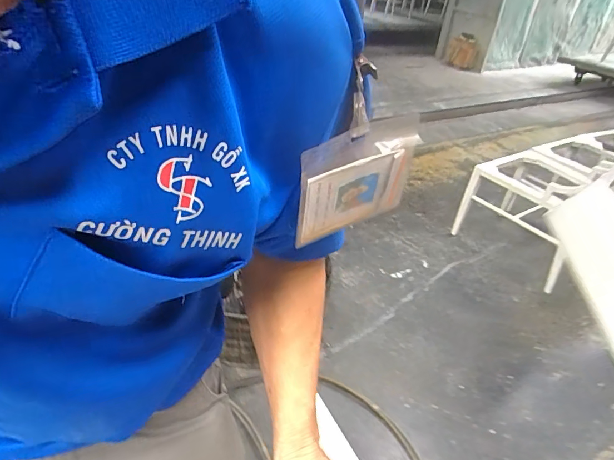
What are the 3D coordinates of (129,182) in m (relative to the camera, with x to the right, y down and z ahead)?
(-0.080, -0.021, 0.178)

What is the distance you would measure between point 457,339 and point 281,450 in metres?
1.369

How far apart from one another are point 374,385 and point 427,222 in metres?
1.152

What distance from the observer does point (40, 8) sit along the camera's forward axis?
0.132m

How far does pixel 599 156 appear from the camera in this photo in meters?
2.172

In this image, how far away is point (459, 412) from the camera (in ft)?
4.322

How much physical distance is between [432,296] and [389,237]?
1.325 ft

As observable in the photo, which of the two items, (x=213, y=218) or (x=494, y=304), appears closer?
(x=213, y=218)

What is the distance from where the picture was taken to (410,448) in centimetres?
121.0

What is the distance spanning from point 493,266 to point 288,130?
80.68 inches

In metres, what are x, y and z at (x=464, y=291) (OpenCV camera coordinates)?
(0.727, 0.284, 1.834)

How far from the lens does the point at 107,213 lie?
177mm

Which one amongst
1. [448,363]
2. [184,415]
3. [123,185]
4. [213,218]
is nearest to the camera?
[123,185]

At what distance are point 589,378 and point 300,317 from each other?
1.602 metres

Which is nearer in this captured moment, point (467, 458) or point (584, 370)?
point (467, 458)

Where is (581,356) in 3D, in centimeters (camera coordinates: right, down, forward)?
(109.3, 50.6, 158.0)

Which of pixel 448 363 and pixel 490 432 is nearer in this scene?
pixel 490 432

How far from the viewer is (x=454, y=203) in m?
2.262

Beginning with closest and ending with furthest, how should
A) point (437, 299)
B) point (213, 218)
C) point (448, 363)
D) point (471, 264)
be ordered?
point (213, 218) → point (448, 363) → point (437, 299) → point (471, 264)

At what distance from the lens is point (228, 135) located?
0.194 m

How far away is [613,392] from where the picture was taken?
1408mm

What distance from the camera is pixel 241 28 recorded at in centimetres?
18.0

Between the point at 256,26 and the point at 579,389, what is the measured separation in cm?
180.9
